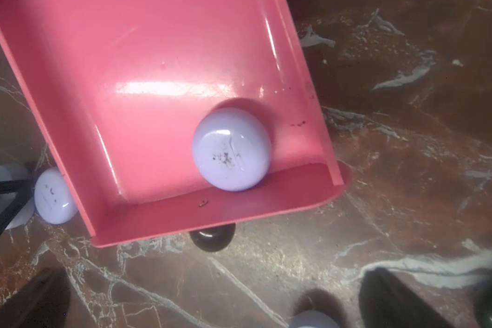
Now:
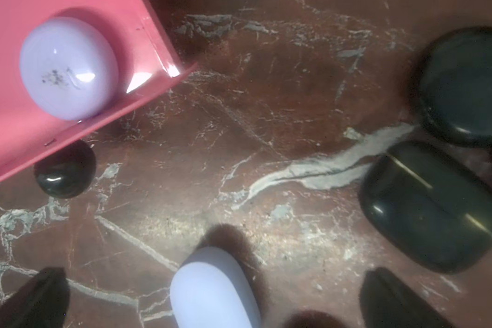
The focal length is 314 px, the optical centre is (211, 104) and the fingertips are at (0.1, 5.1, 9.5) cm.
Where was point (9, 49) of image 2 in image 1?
[177, 117]
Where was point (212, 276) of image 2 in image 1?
out of view
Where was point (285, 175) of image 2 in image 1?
[398, 266]
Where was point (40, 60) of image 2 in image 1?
[215, 142]
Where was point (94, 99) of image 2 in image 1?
[251, 179]
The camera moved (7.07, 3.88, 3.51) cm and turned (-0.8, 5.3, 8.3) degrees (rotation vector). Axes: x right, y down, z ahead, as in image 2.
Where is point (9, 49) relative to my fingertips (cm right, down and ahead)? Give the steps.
Match in image 1: (177, 117)
Lens distortion: small
Without the rotation = (177, 117) rotated by (0.8, -5.3, -8.3) degrees = (149, 120)
Parallax in x = 149 − 9 = 140 px
Pixels from centre = 149 − 211 = -62 px
Depth = (focal length × move right − pixels from centre × move ahead) / parallax = (314 × 7.07 − (-62) × 3.51) / 140 = (2219.98 − (-217.62)) / 140 = 2437.6 / 140 = 17.4 cm
Right of the camera = (x − centre x) × depth / focal length = (9 − 211) × 17.4 / 314 = -11.2 cm
Down from the camera = (y − centre y) × depth / focal length = (49 − 104) × 17.4 / 314 = -3.0 cm
From the fingertips = (right, down, depth) − fingertips = (-11.2, -3.0, 17.4) − (0.1, 5.1, 9.5) = (-11.3, -8.1, 7.9) cm
Between the fingers? no
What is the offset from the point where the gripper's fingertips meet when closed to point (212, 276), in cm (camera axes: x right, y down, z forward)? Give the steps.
Match in image 1: out of view, so can't triangulate
Depth by eye ≈ 16.4 cm
Right of the camera ≈ 0.1 cm
Down from the camera ≈ 8.4 cm
From the fingertips = (right, down, depth) − fingertips = (0.1, 8.4, 16.4) − (0.1, 5.1, 9.5) = (0.0, 3.3, 6.9) cm
Between the fingers? no
